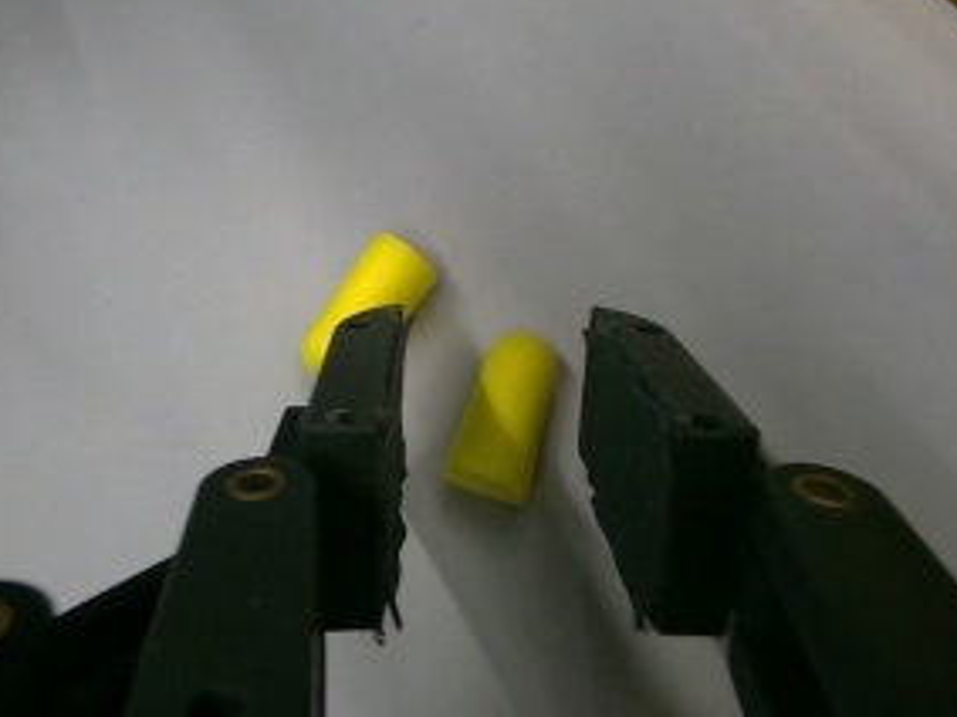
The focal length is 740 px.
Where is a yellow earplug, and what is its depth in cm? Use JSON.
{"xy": [488, 471], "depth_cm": 10.1}
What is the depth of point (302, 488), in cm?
6.5
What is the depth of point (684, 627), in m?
0.071
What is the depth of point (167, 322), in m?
0.129
